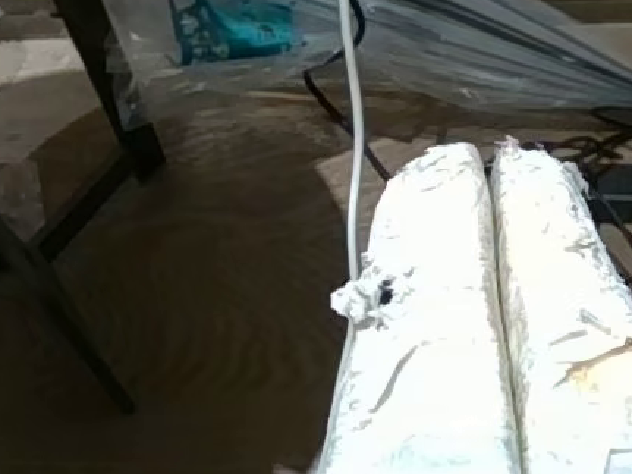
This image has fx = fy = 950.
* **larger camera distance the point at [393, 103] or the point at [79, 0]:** the point at [393, 103]
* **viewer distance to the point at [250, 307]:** 79.0 centimeters
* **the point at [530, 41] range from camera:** 78.0 centimeters
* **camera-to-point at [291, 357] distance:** 76.6 centimeters
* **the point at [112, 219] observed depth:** 84.1 centimeters
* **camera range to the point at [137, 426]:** 75.1 centimeters
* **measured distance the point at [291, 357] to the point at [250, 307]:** 5.7 centimeters
